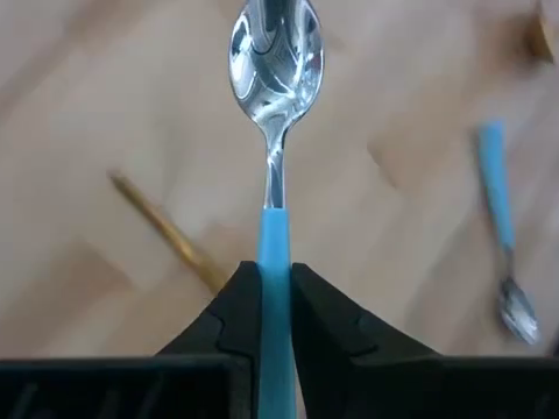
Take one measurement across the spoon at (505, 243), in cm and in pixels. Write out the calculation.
Physical span: about 15.8 cm
Edges: (485, 126), (522, 340)
Span in the image = sqrt((522 - 485)^2 + (340 - 126)^2) = 217 px
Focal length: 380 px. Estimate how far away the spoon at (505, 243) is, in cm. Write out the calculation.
Depth = focal length * physical span / span in the image = 380 * 15.8 / 217 = 27.7 cm
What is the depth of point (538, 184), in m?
0.28
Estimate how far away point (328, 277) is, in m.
0.21
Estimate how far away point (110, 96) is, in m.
0.17
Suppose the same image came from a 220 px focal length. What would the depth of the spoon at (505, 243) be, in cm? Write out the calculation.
Depth = focal length * physical span / span in the image = 220 * 15.8 / 217 = 16.0 cm
